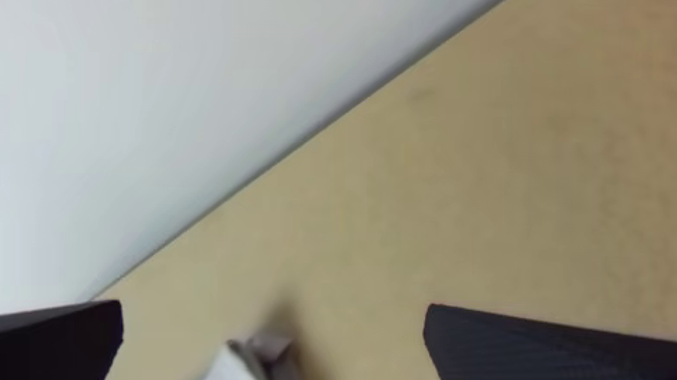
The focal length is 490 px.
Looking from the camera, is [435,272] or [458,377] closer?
[458,377]

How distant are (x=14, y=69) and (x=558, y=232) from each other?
505 mm

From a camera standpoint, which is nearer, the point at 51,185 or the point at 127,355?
the point at 51,185

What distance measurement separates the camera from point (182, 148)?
546 millimetres

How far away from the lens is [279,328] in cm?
47.7

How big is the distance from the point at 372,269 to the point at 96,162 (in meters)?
0.34

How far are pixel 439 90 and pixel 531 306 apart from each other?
217 mm

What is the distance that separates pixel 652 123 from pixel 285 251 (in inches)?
14.75

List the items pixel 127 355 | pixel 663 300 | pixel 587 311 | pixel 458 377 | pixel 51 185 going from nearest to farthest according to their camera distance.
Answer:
pixel 458 377
pixel 663 300
pixel 587 311
pixel 51 185
pixel 127 355

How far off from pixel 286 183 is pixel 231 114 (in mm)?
99

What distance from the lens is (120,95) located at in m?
0.46

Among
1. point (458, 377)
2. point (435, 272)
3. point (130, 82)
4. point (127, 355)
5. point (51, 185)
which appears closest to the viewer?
point (458, 377)

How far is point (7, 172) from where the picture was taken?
0.48m

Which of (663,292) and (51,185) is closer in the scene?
(663,292)

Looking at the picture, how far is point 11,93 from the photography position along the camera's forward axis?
405 mm

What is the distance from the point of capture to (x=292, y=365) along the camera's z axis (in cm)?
44.8

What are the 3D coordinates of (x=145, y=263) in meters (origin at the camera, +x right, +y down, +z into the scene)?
(-0.283, 0.110, 0.671)

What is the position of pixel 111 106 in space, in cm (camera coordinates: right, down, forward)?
(-23.6, -8.9, 46.3)

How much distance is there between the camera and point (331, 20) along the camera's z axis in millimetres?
457

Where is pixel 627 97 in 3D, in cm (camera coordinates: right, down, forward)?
(23.2, -7.2, 33.2)

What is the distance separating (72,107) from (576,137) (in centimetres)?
47.9

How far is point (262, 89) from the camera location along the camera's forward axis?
1.661ft

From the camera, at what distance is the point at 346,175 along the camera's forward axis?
487 millimetres
